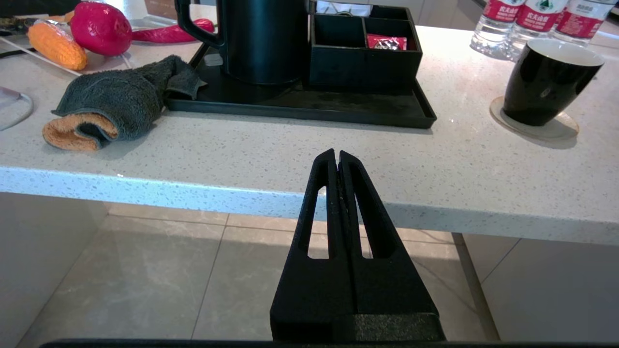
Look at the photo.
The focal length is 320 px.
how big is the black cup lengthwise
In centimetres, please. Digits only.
12.2
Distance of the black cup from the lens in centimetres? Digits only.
39.9
